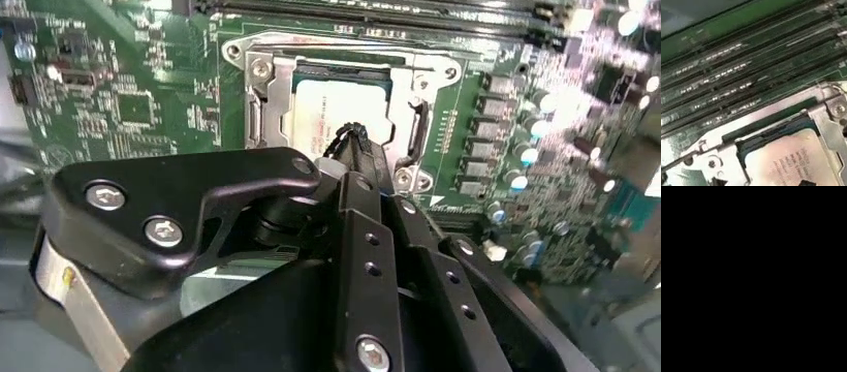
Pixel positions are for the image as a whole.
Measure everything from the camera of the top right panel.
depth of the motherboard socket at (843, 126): 8 inches
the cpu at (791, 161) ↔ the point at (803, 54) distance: 2 inches
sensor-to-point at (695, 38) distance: 8 inches
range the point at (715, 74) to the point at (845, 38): 3 inches
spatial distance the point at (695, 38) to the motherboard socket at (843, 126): 3 inches
